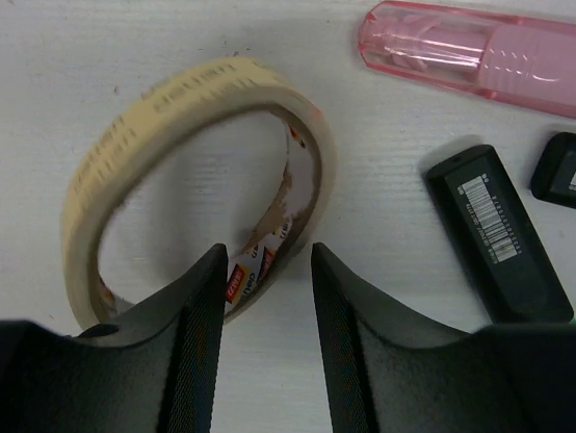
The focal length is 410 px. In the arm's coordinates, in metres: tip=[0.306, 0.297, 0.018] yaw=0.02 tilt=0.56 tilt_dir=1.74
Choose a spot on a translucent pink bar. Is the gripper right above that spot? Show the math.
Translucent pink bar: at (529, 62)
Spot straight below the gripper: (270, 243)
Error right in the image ~ 0.077 m
Error up in the image ~ 0.063 m
Image right, in the arm's axes = (cos(yaw), sin(yaw)) = (cos(0.02), sin(0.02)) = (1.000, 0.020)
Image up, in the arm's axes = (-sin(yaw), cos(yaw)) = (-0.020, 1.000)
Move = error right * image right + error up * image up = 0.077 * (1.000, 0.020) + 0.063 * (-0.020, 1.000) = (0.076, 0.065) m
Target = tip + move = (0.306, 0.297) + (0.076, 0.065) = (0.382, 0.362) m
Distance to move = sqrt(0.076**2 + 0.065**2) = 0.100 m
Lined up (within 0.02 m)? 0.100 >= 0.02, so no
